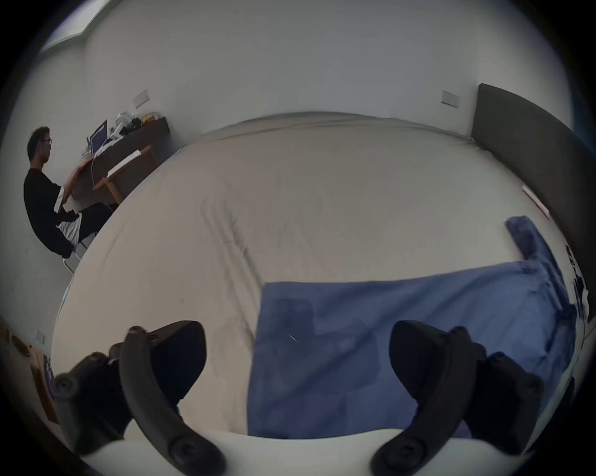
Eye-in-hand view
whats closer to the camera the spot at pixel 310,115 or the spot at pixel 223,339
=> the spot at pixel 223,339
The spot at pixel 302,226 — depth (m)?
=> 0.266 m
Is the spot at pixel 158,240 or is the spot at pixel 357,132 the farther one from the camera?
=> the spot at pixel 357,132
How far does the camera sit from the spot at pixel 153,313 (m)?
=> 0.180 m
